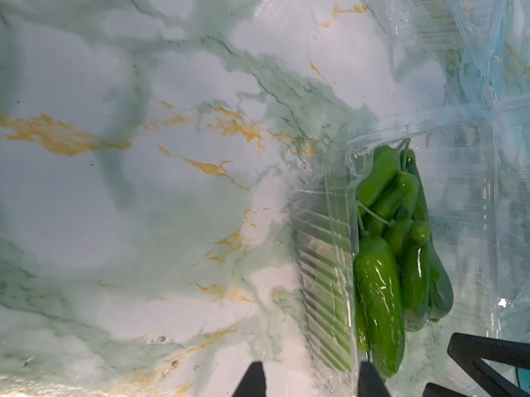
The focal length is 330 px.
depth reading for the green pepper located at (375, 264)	17 centimeters
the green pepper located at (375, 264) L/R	Right
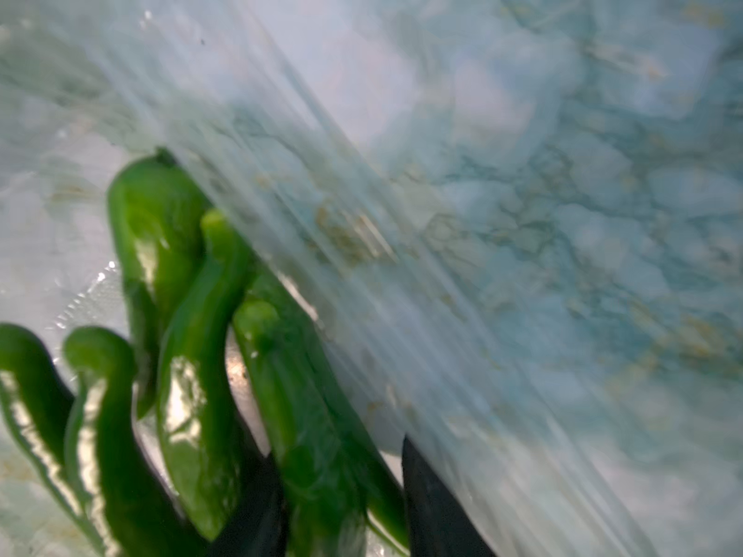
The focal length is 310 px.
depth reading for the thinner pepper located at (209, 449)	7 centimeters
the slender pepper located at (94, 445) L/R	Left
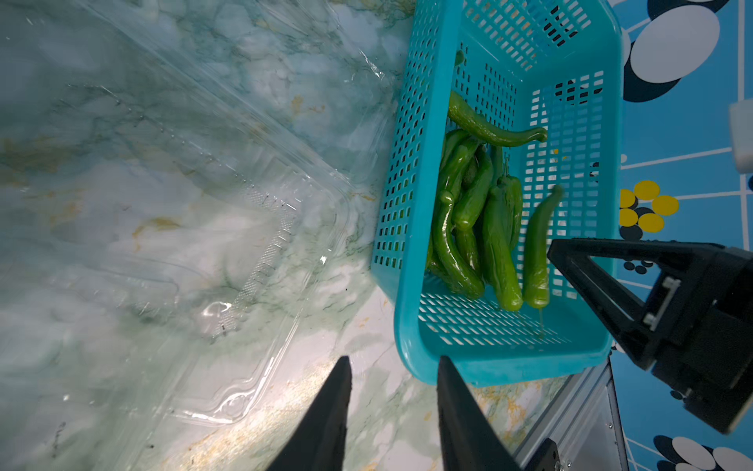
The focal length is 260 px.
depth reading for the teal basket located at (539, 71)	36 centimeters
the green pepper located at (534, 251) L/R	Right
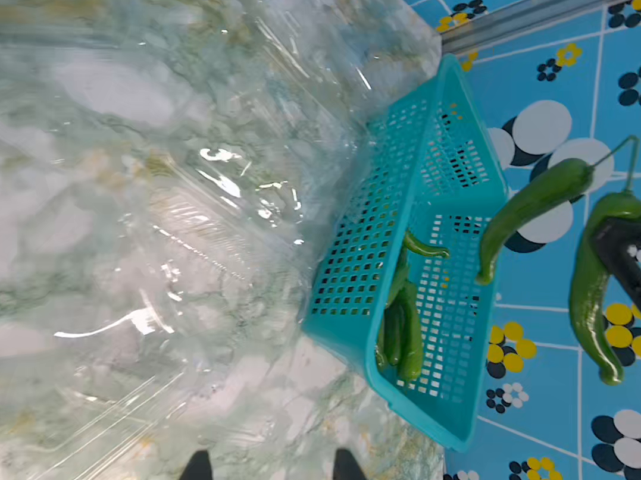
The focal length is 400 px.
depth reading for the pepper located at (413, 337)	43 centimeters
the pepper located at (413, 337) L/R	Right
